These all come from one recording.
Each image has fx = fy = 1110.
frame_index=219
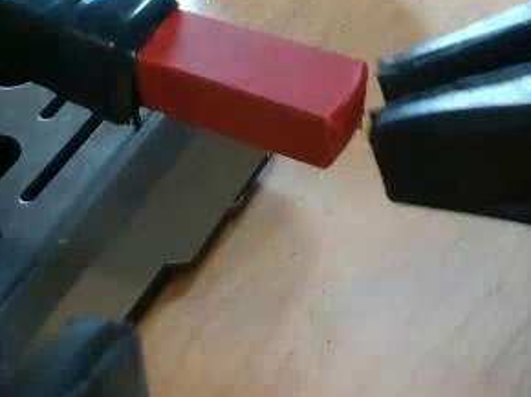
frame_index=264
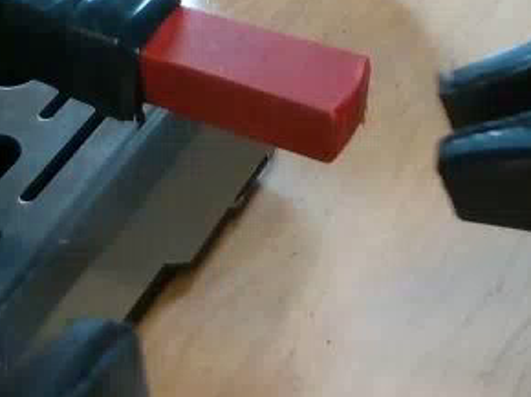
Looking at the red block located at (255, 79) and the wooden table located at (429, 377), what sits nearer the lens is the red block.
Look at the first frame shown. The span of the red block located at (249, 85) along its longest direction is 49 mm.
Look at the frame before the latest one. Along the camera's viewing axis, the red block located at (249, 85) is 231 mm out.
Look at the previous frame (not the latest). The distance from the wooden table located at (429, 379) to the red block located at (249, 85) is 161 mm.
